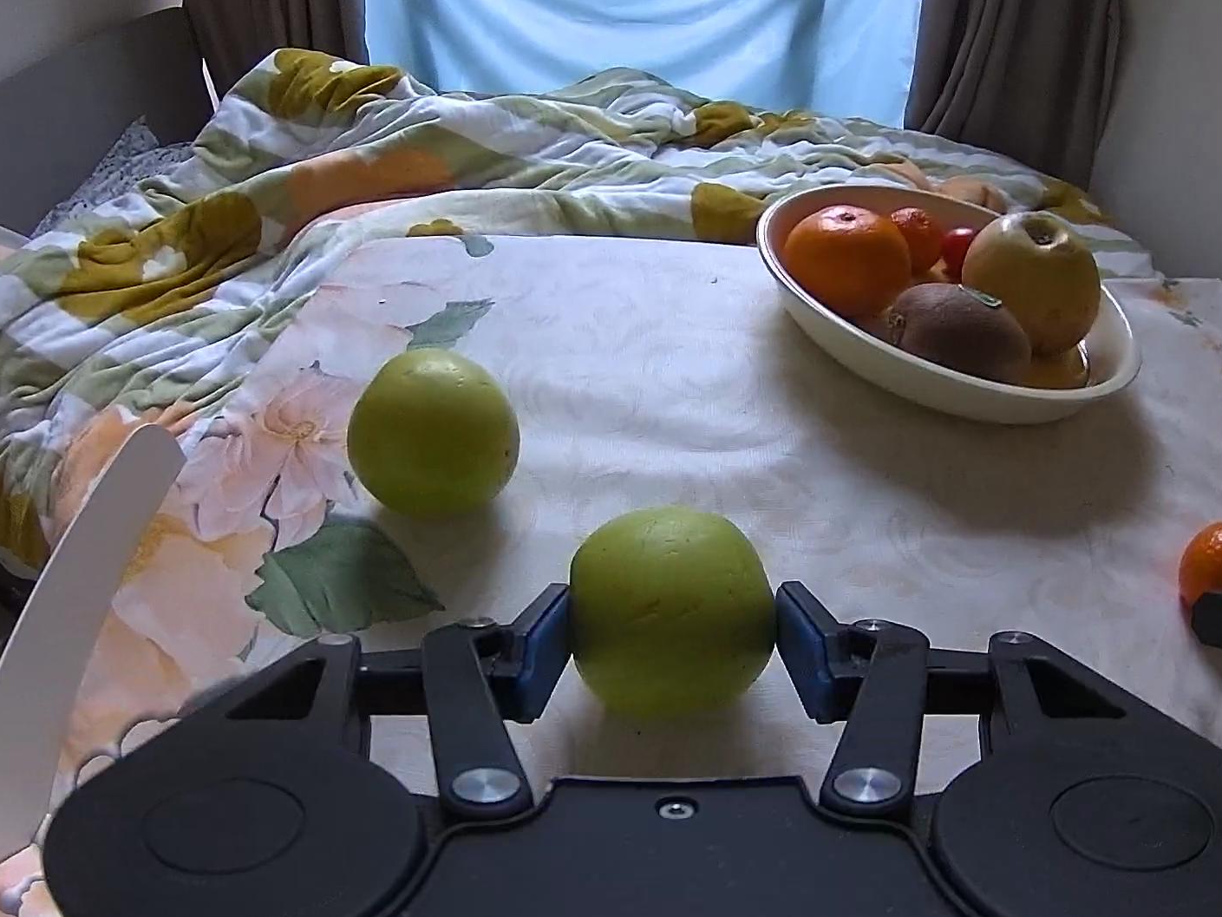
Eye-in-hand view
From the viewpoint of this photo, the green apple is 12.6 centimeters away.
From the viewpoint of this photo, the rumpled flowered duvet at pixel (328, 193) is 71.8 centimeters away.
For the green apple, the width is 4.3 centimeters.
